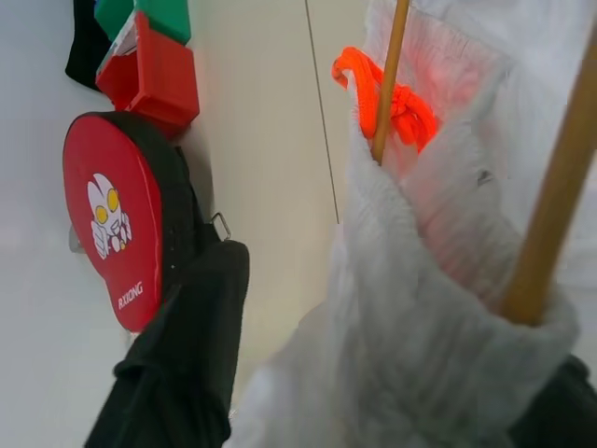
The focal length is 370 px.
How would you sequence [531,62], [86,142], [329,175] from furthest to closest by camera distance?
[86,142] > [329,175] > [531,62]

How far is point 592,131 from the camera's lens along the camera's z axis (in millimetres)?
67

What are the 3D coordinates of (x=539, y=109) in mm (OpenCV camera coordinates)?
(122, -59, 184)

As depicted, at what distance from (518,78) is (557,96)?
0.022m

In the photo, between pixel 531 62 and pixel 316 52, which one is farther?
pixel 316 52

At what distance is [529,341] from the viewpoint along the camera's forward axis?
68 millimetres

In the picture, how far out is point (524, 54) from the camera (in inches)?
7.46

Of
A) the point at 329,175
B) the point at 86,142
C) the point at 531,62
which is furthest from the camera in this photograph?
the point at 86,142

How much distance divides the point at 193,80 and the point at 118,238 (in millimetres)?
222

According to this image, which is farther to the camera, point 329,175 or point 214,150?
point 214,150

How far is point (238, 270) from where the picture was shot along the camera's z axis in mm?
87

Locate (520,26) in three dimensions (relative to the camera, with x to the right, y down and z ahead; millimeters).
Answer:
(117, -105, 192)

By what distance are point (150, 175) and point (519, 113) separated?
0.295 metres

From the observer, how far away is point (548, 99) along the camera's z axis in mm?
182

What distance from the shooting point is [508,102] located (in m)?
0.191

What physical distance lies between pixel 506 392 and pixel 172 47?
506 mm

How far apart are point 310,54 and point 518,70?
0.615ft

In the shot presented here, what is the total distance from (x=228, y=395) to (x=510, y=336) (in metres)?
0.056

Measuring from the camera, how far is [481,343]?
0.073 meters

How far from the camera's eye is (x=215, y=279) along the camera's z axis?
7.6 cm

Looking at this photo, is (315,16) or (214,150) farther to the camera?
(214,150)

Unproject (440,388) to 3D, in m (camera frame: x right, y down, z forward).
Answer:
(0.030, 0.034, 0.077)

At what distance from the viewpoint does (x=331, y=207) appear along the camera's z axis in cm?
29.1
